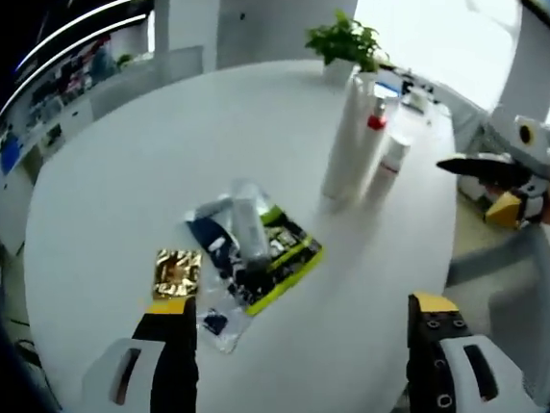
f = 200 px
Prompt: Depth to the red collar near (x=376, y=123), please. Answer in a sentence.
Response: From where the picture was taken, the red collar near (x=376, y=123) is about 209 mm away.

Prompt: what's the gap in depth from the dark blue sachet near (x=214, y=243) to the round white desk near (x=161, y=147)
Answer in a sentence.
Response: The round white desk near (x=161, y=147) sits deeper in the scene than the dark blue sachet near (x=214, y=243), by 143 mm.

Prompt: What's the camera's distance to the small white bottle near (x=389, y=165)? Answer in a sentence.
Response: The camera sees the small white bottle near (x=389, y=165) at a depth of 217 mm.

Prompt: Which is the closer of the two, the potted plant near (x=346, y=43) or the gold foil sachet near (x=176, y=271)? Answer in a sentence.
Response: From the camera's viewpoint, the closer of the potted plant near (x=346, y=43) and the gold foil sachet near (x=176, y=271) is the gold foil sachet.

